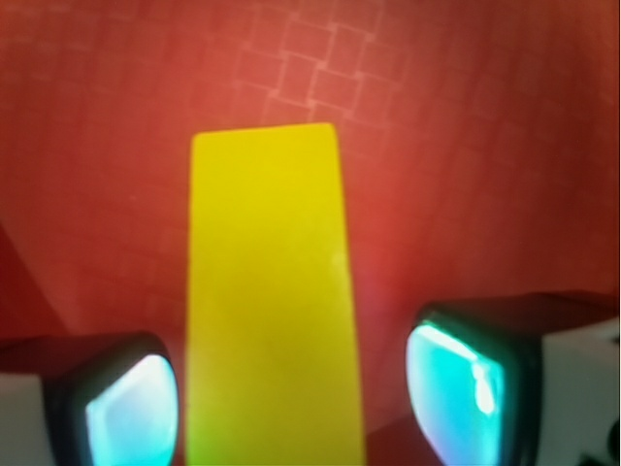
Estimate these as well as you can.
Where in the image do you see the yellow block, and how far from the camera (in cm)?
(277, 302), 6.8 centimeters
